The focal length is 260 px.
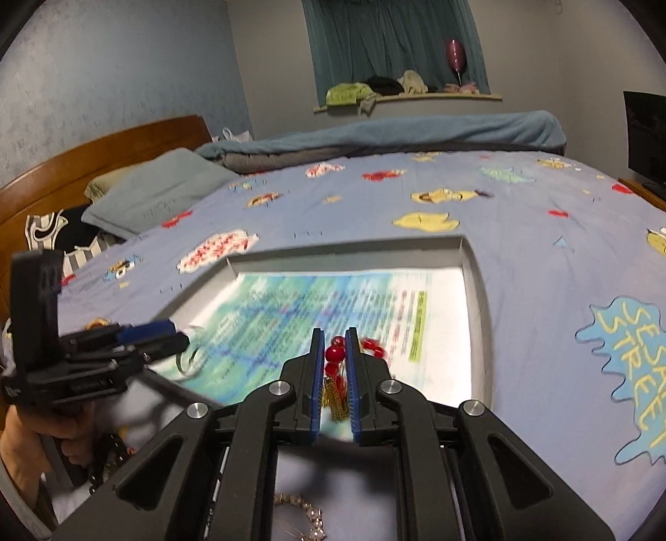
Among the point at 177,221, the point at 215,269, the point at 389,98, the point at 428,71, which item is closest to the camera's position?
the point at 215,269

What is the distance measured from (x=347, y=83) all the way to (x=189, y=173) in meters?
1.964

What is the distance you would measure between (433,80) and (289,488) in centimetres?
302.1

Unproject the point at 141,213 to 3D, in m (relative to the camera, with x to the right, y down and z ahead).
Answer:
(-0.672, -0.203, 0.736)

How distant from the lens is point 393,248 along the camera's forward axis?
255 millimetres

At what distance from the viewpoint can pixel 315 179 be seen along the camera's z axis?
0.792m

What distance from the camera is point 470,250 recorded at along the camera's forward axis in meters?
0.202

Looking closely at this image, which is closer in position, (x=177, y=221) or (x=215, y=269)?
(x=215, y=269)

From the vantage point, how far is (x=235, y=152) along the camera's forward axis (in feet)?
4.024

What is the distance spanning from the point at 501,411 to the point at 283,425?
0.406ft

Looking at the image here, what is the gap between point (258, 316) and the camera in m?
0.253

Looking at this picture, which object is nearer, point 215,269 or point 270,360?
point 270,360

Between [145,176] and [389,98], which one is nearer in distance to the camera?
[145,176]

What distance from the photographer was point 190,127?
4.758 feet

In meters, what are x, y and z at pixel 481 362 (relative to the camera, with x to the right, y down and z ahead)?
(0.083, 0.051, 0.125)

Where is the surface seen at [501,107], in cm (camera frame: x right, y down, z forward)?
(138.5, -134.6, 153.1)

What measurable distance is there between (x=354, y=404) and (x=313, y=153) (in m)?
1.175

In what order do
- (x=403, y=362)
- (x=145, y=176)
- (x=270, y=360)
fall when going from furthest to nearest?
(x=145, y=176), (x=270, y=360), (x=403, y=362)

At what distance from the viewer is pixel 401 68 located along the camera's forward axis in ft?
6.633

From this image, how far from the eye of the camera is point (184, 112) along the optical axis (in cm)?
143.1

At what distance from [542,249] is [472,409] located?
27.2 centimetres

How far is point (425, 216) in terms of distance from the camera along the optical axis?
1.261 feet

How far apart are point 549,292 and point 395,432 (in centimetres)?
20.9
